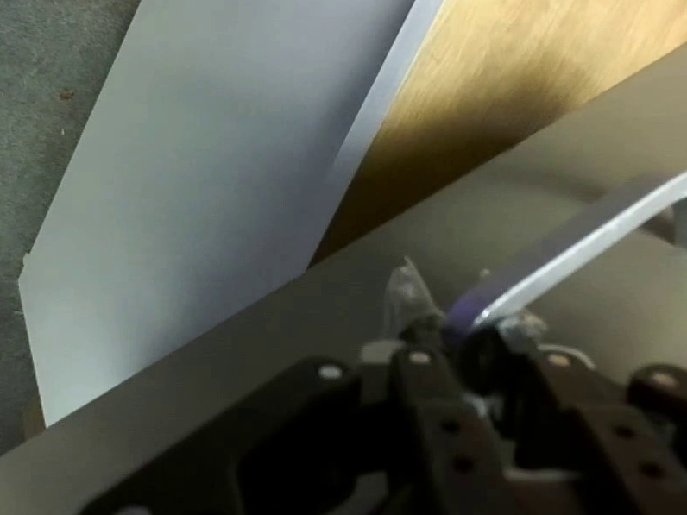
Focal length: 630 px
Input: Roughly how far is point x=344, y=387 from point x=620, y=401 in the actual scene (cm)? Round it. Don't use digits.
Output: five centimetres
Input: is point x=344, y=387 further away than 8.9 centimetres from cam
Output: yes
Input: How much greater is the camera distance to point x=579, y=31 than to point x=620, y=401 (cm)? Round it. Don't use digits.
Output: thirty centimetres
Input: Depth of point x=431, y=334 from the viewer (cm)? Round it. Don't use digits.
Output: fourteen centimetres
